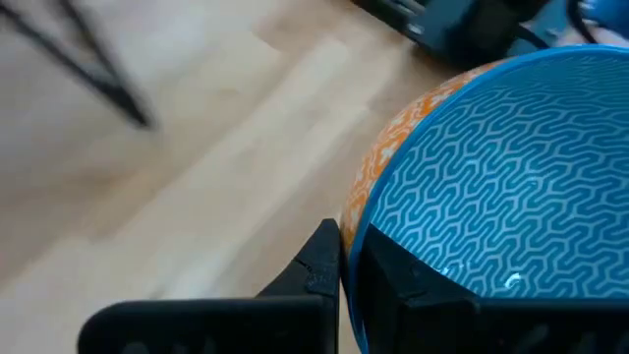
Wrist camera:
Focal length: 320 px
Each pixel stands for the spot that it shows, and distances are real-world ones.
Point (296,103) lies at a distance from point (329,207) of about 11 centimeters.
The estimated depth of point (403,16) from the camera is 34 centimeters.
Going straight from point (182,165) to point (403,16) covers 28 centimeters.
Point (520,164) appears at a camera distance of 13 centimeters.
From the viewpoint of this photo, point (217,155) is 27 centimeters away.
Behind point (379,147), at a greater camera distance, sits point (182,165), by 16 centimeters.
